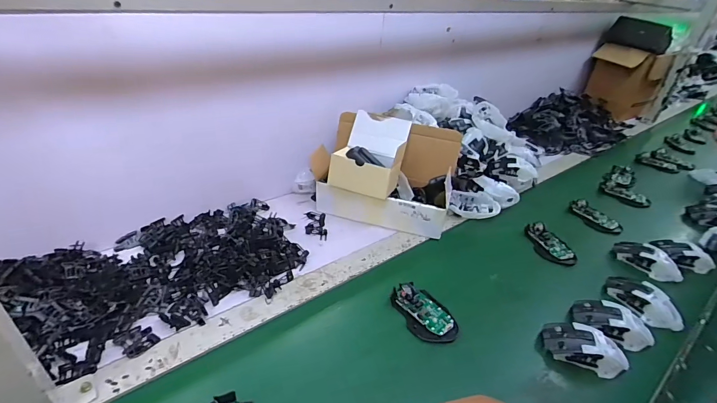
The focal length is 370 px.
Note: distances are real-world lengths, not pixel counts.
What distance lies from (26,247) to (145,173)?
197 millimetres

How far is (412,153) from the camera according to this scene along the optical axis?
0.778m

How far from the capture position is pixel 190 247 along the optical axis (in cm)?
64.9

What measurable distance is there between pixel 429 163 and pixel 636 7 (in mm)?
1959

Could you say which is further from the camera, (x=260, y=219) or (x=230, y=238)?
(x=260, y=219)

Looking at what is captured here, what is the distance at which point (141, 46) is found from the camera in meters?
0.577

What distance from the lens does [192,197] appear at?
70.0 centimetres

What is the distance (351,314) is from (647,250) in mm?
607

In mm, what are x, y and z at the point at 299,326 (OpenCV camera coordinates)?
(-86, 183, 538)

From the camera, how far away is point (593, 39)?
1.539m

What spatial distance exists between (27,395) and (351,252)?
45.7 cm

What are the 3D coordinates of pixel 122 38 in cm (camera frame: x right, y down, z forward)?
(-35.7, -24.7, 55.8)

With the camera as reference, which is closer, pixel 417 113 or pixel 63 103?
pixel 63 103

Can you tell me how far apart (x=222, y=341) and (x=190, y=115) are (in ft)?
1.306

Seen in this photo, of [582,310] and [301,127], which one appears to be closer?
[582,310]

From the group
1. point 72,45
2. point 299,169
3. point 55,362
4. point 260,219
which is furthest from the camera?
point 299,169

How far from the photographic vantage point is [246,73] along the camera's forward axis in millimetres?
682

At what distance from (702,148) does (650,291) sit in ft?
4.570

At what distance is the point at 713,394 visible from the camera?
515 millimetres

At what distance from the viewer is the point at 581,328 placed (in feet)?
1.757

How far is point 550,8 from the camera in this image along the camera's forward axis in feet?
4.015

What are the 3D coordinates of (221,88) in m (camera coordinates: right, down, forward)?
(-0.250, -0.206, 0.671)

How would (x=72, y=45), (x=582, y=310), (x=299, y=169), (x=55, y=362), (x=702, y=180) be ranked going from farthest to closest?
(x=702, y=180), (x=299, y=169), (x=582, y=310), (x=72, y=45), (x=55, y=362)
